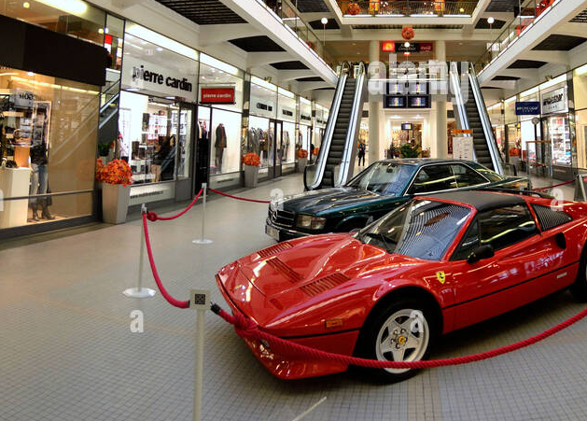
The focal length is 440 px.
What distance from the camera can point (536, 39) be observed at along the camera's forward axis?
12.2 m

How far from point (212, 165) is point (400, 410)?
14128 millimetres

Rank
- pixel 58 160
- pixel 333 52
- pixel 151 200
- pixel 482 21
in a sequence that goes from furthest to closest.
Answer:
pixel 333 52 → pixel 482 21 → pixel 151 200 → pixel 58 160

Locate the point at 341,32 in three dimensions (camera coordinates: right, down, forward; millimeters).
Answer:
(2903, -10878, 25857)

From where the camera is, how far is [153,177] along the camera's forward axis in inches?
528

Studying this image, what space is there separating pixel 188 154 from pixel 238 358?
11559 mm

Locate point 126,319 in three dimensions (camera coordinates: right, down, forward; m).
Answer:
(-1.40, 0.92, 4.98)

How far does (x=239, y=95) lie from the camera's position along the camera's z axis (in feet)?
58.7

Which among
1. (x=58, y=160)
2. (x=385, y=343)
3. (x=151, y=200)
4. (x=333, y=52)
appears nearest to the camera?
(x=385, y=343)

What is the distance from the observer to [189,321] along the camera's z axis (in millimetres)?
4806

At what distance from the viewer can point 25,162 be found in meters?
9.86

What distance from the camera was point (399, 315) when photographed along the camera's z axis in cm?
312

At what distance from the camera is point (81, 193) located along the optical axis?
11046mm

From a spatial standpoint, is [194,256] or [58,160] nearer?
[194,256]

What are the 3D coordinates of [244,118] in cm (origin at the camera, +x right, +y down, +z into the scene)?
(-170, -380, 1848)

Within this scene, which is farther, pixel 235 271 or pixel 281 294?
pixel 235 271

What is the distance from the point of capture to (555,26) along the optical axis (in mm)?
10611

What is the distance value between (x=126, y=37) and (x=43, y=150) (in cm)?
326

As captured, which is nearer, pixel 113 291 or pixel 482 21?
pixel 113 291

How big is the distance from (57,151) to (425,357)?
9349mm

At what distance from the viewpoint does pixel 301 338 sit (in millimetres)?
2944

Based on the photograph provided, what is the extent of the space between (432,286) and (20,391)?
2.73 meters

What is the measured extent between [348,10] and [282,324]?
22457mm
